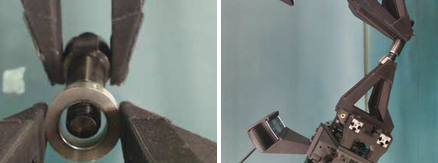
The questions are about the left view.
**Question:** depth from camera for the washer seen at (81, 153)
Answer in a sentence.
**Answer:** As far as I can tell, the washer seen at (81, 153) is 0.156 m from the camera.

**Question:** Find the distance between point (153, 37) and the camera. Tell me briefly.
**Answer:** The z-distance from the camera to point (153, 37) is 0.252 m.

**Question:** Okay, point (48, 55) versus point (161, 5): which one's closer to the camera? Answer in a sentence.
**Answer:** Out of point (48, 55) and point (161, 5), closest to the camera is point (48, 55).

